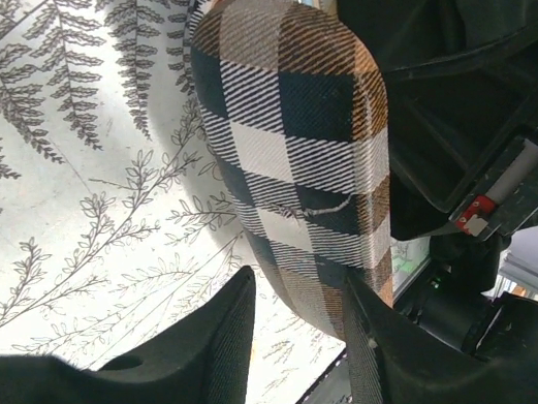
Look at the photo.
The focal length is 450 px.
How distant is the plaid case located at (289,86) from the gripper fingertips? Round it. Say it as you would aloud.
Six centimetres.
